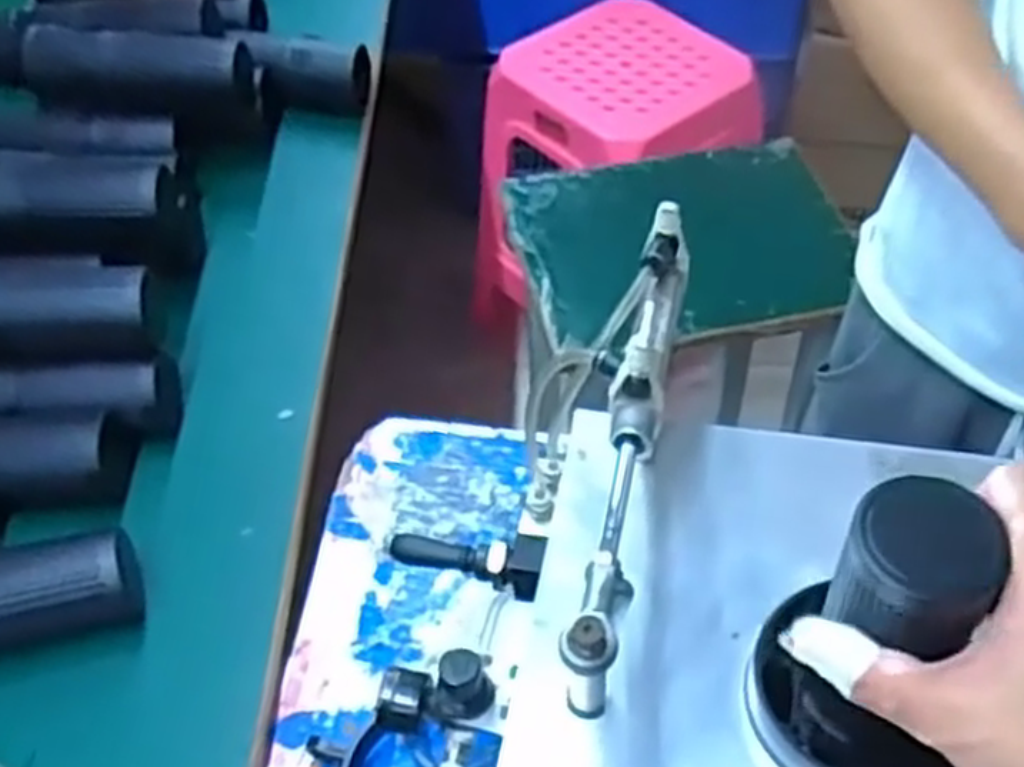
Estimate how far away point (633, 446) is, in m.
0.461
